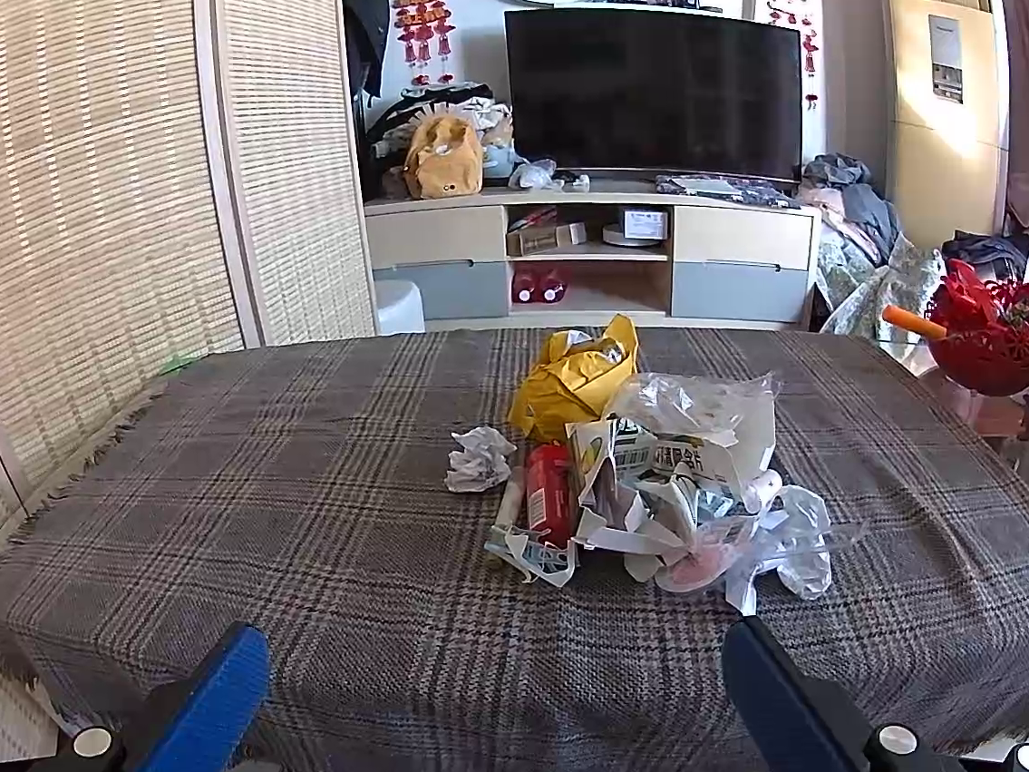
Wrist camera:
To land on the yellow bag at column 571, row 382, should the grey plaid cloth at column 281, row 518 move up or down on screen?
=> Up.
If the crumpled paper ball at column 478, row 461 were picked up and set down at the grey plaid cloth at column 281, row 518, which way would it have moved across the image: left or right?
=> Left.
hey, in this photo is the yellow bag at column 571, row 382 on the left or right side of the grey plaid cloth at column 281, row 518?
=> Right.
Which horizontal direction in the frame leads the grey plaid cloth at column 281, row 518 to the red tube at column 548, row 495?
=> Right.
